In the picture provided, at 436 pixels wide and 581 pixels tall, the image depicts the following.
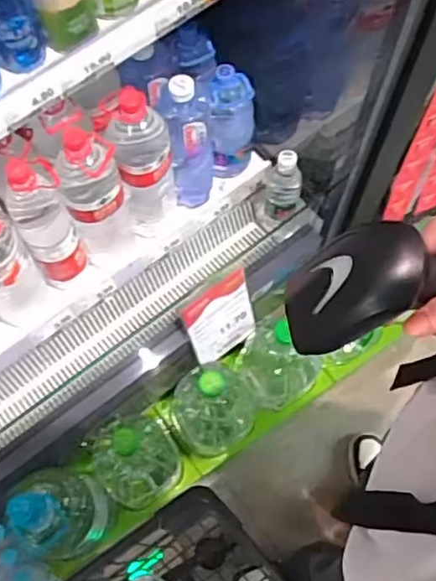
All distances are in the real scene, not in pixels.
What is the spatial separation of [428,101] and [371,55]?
0.680ft

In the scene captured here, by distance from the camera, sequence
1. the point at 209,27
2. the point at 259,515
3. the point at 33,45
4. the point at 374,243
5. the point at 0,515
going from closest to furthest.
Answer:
the point at 374,243, the point at 33,45, the point at 209,27, the point at 0,515, the point at 259,515

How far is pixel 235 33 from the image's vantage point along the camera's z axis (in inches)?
41.79

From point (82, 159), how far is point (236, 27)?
0.379 m

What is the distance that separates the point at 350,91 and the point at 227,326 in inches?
20.43

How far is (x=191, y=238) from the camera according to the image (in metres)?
1.161

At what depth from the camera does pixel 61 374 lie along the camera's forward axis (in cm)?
115.3

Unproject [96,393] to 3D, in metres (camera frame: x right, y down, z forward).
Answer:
(-0.240, 0.203, 1.162)

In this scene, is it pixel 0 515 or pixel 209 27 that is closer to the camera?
pixel 209 27

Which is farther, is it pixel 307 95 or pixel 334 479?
pixel 334 479

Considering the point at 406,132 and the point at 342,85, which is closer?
the point at 406,132

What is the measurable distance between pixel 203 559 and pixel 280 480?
498mm

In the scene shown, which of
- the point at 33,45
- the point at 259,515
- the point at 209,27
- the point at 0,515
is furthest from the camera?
the point at 259,515

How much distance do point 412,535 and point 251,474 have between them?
2.993ft

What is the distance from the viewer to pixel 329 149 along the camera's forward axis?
113.0 centimetres

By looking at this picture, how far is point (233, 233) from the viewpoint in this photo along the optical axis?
4.039 ft

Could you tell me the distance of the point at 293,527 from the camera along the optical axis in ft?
4.328

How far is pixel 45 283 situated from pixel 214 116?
42.0cm

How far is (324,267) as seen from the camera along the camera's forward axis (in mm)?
399

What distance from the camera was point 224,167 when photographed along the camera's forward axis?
1.158m

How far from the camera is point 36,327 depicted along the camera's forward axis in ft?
3.544

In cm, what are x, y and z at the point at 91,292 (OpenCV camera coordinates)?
(-23.8, 0.3, 112.4)

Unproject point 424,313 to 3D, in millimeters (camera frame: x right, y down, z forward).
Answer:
(130, 15, 389)
